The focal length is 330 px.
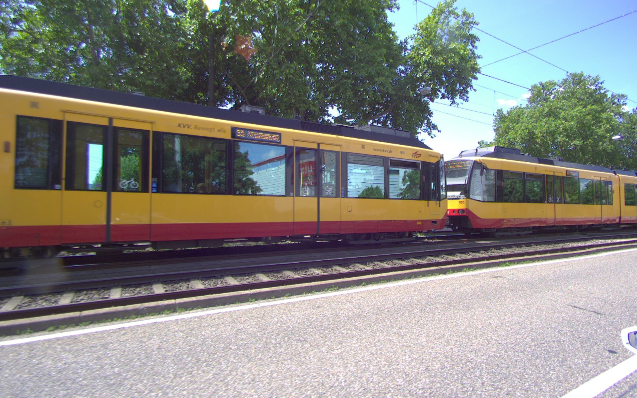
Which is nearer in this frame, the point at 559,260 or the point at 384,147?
the point at 559,260

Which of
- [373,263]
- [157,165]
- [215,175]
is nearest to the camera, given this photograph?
[215,175]

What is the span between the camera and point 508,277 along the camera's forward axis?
6443 millimetres

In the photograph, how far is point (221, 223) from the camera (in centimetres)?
791

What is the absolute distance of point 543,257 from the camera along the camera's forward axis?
8731 mm

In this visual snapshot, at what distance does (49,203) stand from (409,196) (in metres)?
9.58

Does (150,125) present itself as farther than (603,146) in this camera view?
No

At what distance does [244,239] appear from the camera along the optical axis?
8455 millimetres

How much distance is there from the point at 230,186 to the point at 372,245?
524 centimetres

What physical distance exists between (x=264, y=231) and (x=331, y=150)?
3059 millimetres

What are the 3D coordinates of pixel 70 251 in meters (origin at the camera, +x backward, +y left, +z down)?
(-6.71, 5.15, 0.99)

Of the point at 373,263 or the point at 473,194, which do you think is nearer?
the point at 373,263

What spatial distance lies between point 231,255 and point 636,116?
57.5 m

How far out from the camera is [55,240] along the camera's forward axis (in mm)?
6357

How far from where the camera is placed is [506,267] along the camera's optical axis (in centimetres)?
735

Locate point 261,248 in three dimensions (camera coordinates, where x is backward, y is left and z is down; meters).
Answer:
(-10.38, 1.90, 1.45)

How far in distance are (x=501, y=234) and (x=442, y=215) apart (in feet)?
15.6

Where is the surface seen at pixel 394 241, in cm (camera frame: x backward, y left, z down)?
(-1157, -261, 138)

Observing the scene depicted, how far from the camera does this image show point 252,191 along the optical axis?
841 cm

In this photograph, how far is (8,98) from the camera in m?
6.00

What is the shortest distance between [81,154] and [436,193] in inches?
413

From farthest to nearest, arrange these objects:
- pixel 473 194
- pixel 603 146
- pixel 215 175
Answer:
pixel 603 146 > pixel 473 194 > pixel 215 175

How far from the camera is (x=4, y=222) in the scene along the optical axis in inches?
234
